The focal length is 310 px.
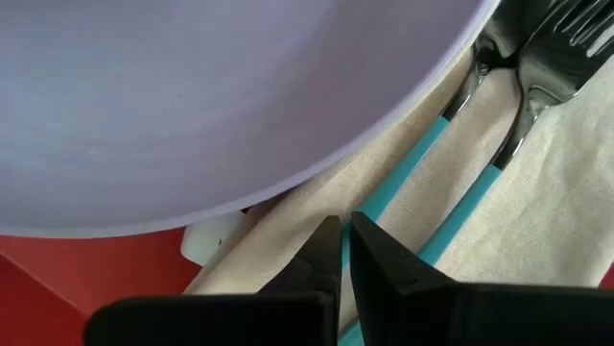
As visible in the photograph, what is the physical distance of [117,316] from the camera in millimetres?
35

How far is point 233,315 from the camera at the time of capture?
35mm

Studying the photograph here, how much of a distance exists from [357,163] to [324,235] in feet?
0.101

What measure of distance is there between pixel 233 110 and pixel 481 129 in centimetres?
8.4

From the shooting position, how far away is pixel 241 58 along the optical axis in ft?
0.313

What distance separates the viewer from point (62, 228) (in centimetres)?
8.0

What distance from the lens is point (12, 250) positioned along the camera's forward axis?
97 mm

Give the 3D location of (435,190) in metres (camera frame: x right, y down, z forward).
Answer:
(0.042, 0.006, 0.108)

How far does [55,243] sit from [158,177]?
46 mm

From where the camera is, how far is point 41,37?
9.0 centimetres

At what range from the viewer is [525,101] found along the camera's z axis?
4.13 inches

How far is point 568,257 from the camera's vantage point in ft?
0.362

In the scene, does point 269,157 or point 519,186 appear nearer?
point 269,157

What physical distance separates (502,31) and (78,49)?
0.432 feet

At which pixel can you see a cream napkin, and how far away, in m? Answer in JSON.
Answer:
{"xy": [537, 193], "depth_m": 0.111}

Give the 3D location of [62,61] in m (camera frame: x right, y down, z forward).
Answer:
(-0.075, -0.034, 0.092)
